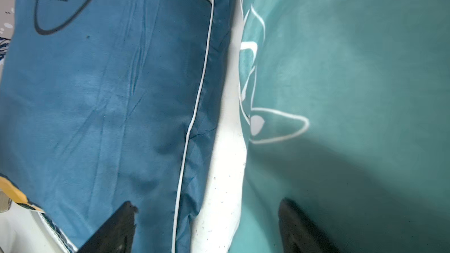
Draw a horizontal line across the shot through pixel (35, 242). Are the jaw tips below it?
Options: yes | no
no
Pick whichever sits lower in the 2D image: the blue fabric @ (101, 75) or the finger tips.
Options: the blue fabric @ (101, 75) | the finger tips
the finger tips
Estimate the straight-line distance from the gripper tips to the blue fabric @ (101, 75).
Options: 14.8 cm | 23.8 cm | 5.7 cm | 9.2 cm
14.8 cm
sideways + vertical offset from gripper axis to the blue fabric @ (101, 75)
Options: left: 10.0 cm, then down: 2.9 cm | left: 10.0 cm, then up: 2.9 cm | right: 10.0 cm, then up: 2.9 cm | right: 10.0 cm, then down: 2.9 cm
left: 10.0 cm, then up: 2.9 cm
